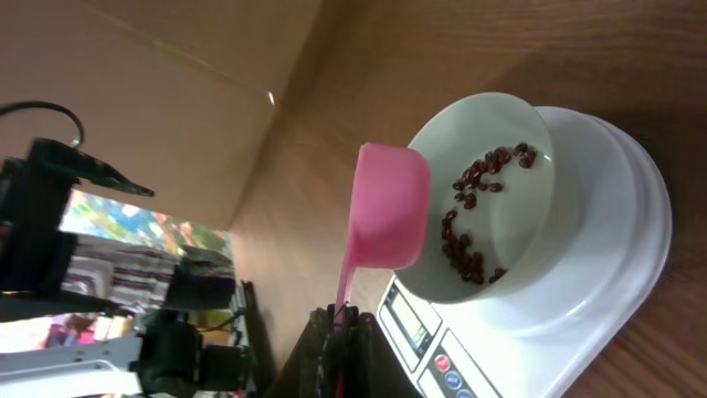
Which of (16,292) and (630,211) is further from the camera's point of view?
(16,292)

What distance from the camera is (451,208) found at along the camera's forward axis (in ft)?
0.83

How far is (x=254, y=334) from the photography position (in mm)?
597

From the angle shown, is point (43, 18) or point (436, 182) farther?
point (43, 18)

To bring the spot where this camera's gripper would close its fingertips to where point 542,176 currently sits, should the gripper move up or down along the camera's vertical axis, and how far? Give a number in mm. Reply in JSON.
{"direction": "up", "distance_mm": 48}

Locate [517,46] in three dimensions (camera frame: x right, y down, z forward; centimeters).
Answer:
(14.4, -13.1, 30.7)

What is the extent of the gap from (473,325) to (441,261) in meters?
0.05

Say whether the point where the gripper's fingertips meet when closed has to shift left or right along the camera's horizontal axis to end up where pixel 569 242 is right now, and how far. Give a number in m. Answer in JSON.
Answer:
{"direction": "right", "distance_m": 0.110}

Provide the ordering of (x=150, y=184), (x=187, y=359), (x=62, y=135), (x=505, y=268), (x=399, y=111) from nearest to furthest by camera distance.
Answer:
(x=505, y=268) < (x=399, y=111) < (x=187, y=359) < (x=62, y=135) < (x=150, y=184)

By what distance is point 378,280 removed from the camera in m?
0.37

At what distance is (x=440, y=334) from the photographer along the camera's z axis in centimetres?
25.9

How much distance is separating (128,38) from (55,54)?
0.477 feet

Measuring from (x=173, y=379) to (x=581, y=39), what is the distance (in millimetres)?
555

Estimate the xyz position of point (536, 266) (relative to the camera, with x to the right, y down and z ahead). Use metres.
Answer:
(0.087, 0.032, 0.168)

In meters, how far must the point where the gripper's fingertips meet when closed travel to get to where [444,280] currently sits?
0.14

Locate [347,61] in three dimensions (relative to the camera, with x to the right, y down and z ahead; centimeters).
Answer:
(-0.5, -24.4, 63.7)

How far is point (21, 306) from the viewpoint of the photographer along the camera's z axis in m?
0.26

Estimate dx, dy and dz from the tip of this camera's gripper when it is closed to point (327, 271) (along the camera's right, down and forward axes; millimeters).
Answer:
(-30, 60, 375)

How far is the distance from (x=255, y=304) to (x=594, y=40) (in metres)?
0.62

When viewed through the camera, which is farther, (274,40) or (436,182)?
(274,40)

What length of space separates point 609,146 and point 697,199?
49mm

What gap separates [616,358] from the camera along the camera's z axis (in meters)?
0.18

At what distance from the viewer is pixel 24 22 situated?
0.71 m

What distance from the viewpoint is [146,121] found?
85.5 cm

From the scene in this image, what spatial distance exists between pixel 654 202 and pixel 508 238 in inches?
2.75

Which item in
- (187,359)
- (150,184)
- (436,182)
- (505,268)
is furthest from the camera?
(150,184)

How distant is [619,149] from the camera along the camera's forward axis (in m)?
0.18
